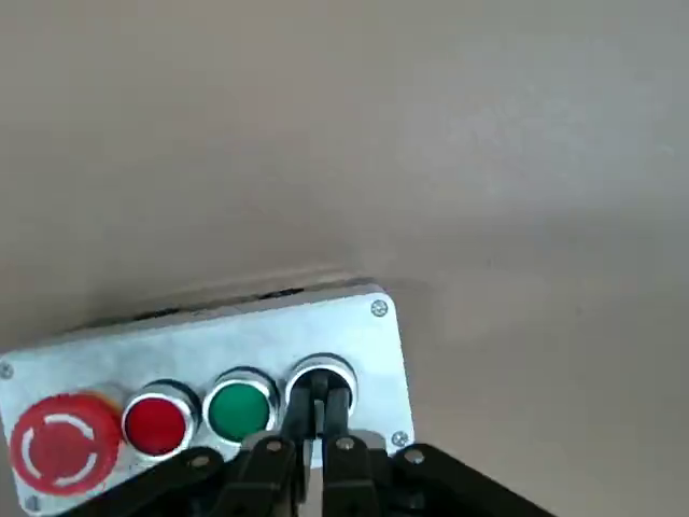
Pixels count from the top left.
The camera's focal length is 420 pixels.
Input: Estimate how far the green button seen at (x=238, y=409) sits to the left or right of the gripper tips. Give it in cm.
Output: left 3.3 cm
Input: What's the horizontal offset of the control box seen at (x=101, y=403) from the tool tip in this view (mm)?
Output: left 85 mm
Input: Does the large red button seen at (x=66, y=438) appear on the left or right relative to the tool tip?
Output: left
